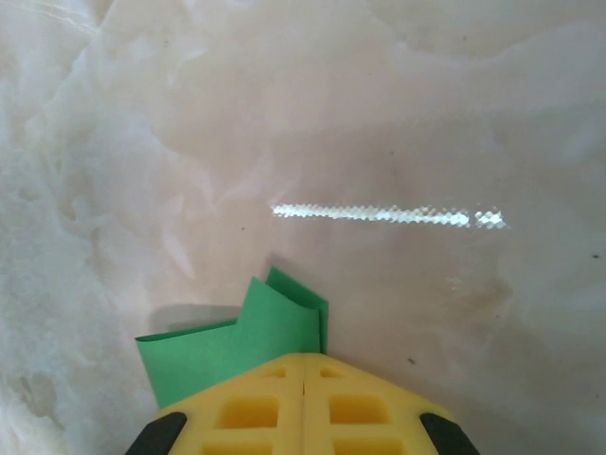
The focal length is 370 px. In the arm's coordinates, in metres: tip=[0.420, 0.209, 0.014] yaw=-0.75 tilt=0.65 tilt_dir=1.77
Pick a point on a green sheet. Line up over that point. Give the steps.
Green sheet: at (282, 319)
Going straight down, the gripper lands at: (316, 364)
Gap right in the image ≈ -0.007 m
Gap up in the image ≈ 0.012 m
Image right, in the arm's axes = (cos(yaw), sin(yaw)) = (cos(-0.75), sin(-0.75)) = (0.732, -0.682)
Image up, in the arm's axes = (-sin(yaw), cos(yaw)) = (0.682, 0.732)
Move = gap right × image right + gap up × image up = -0.007 × (0.732, -0.682) + 0.012 × (0.682, 0.732) = (0.003, 0.014) m
Target = tip + move = (0.420, 0.209) + (0.003, 0.014) = (0.423, 0.223) m
Length of the move = √(0.003² + 0.014²) = 0.014 m
Lined up before moving (within 0.02 m)? 0.014 < 0.02, so yes
